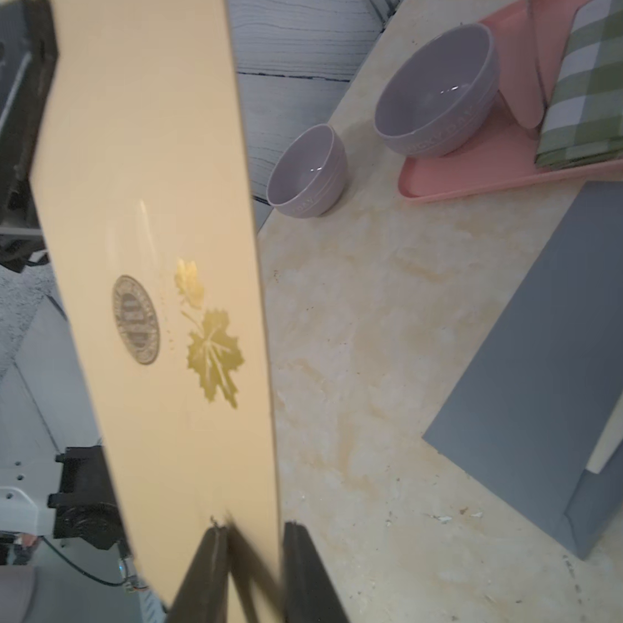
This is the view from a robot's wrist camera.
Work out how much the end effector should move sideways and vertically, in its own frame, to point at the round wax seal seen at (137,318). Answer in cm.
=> Aligning the claw with the round wax seal seen at (137,318) in the tool frame takes 3.7 cm to the left and 3.9 cm up.
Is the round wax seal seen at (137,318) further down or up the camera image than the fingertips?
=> In the camera image, the round wax seal seen at (137,318) appears further up.
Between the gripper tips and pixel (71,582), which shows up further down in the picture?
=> In the picture, pixel (71,582) appears further down.
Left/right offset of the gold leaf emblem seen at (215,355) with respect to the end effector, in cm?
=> The arm's lateral step to align the jaws with the gold leaf emblem seen at (215,355) is 1.0 cm to the left.
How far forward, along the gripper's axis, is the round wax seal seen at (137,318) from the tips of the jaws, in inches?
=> Along the gripper's pointing direction, the round wax seal seen at (137,318) lies ahead of the fingertips by 1.4 in.
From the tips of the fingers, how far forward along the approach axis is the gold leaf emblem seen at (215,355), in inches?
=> To be level with the gold leaf emblem seen at (215,355), the gripper must still advance 0.4 in.
